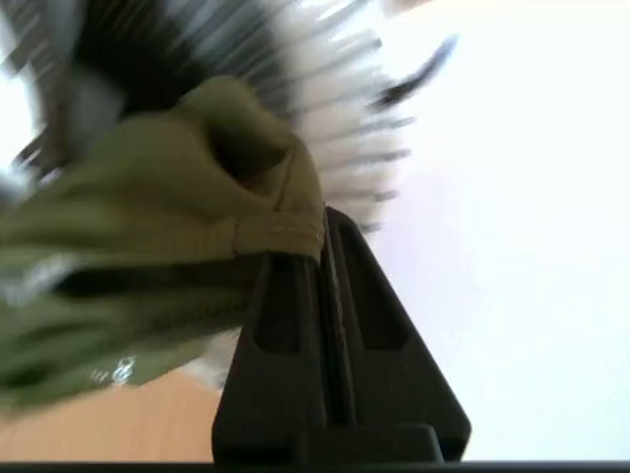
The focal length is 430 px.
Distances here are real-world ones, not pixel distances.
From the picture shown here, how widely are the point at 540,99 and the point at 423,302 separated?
34.1 centimetres

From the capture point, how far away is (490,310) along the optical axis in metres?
0.619

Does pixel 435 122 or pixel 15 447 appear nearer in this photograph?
pixel 15 447

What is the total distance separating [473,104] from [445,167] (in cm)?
10.5

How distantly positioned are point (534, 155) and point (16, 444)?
812 millimetres

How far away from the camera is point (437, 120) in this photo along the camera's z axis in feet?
2.397

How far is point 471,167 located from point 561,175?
4.92 inches

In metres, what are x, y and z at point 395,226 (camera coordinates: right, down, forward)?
(0.135, -0.017, 0.744)

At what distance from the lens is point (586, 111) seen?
595 mm

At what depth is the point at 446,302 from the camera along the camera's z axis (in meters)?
0.662

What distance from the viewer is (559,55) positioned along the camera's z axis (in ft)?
2.046

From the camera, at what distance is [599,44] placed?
59.2 centimetres

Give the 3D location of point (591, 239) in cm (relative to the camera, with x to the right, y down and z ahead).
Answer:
(34.4, 0.4, 56.0)

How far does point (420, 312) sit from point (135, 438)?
0.486m

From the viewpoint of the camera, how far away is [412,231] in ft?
2.391

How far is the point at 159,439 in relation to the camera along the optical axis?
66.6cm

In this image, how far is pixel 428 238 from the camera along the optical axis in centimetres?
70.6

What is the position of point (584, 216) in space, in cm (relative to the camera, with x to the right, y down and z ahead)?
(34.2, -2.6, 57.2)

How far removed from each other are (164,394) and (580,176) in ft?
2.235
